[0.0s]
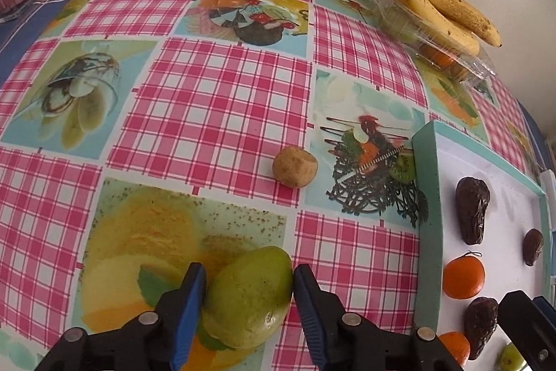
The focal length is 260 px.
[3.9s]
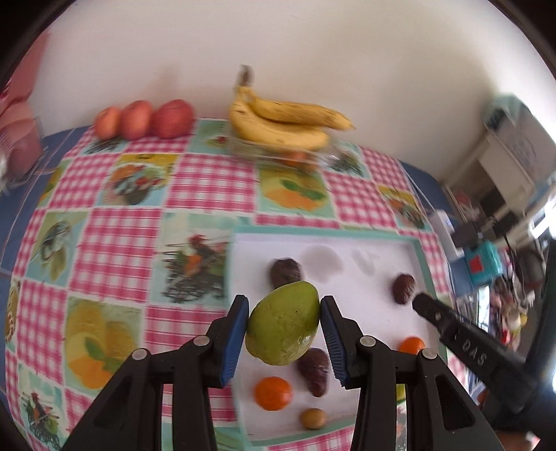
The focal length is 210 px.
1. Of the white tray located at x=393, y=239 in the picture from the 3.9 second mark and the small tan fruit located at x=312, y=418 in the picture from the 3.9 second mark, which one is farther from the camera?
The white tray.
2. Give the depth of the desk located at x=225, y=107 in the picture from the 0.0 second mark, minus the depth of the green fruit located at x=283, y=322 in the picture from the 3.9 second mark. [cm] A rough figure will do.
6 cm.
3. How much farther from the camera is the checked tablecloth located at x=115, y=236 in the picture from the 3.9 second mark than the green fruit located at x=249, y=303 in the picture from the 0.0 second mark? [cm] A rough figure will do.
11 cm.
